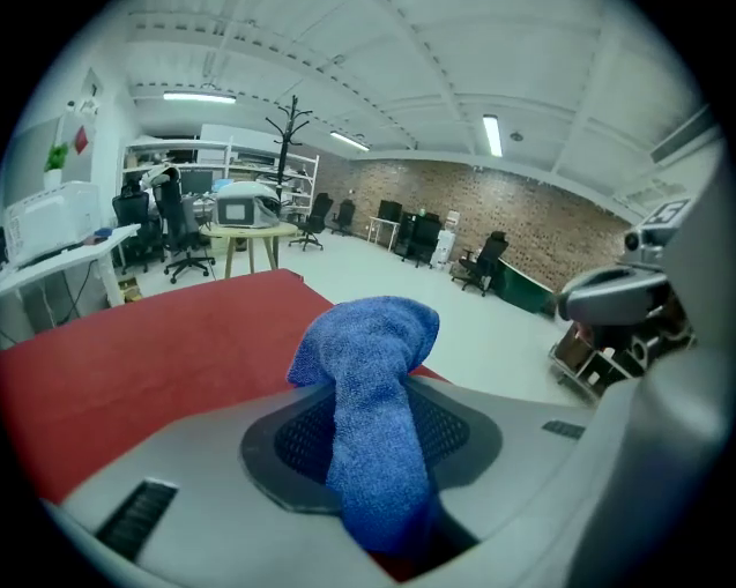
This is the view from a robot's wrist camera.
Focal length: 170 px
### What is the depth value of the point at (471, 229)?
340 centimetres

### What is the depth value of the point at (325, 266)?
260 centimetres

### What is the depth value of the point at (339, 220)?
517 centimetres

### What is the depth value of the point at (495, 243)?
271 centimetres

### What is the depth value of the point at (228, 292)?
24 centimetres

